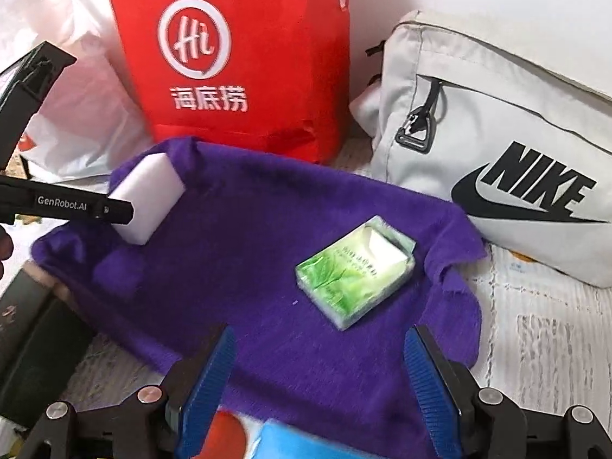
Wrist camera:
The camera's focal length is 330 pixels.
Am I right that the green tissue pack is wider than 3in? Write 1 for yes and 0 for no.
0
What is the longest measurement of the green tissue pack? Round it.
3in
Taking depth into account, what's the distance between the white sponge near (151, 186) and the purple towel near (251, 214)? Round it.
4in
